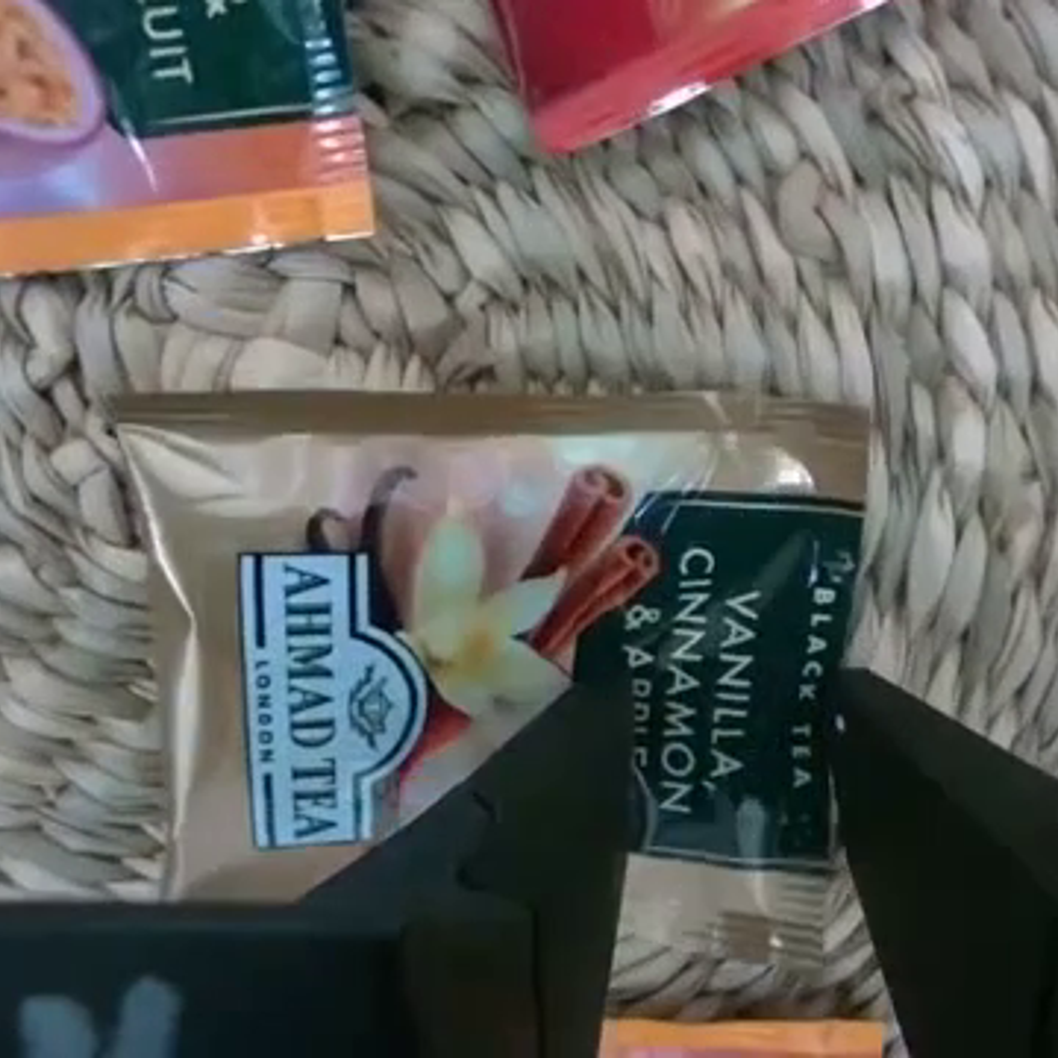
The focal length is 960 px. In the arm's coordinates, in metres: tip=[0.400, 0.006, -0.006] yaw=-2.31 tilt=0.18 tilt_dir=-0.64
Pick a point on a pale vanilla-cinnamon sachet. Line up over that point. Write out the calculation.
Pale vanilla-cinnamon sachet: pixel (477, 639)
Spot straight below the gripper: (731, 694)
Offset right in the picture: about -0.026 m
Offset up in the picture: about 0.010 m
Picture right, in the arm's axes = (cos(yaw), sin(yaw)) = (cos(-2.31), sin(-2.31)) = (-0.674, -0.739)
Picture up, in the arm's axes = (-sin(yaw), cos(yaw)) = (0.739, -0.674)
Move = offset right * picture right + offset up * picture up = -0.026 * (-0.674, -0.739) + 0.010 * (0.739, -0.674) = (0.025, 0.012) m
New position = tip + move = (0.400, 0.006) + (0.025, 0.012) = (0.425, 0.018) m
Length of the move = sqrt(0.025^2 + 0.012^2) = 0.028 m
Lined up before the move (within 0.02 m)? 0.028 >= 0.02, so no
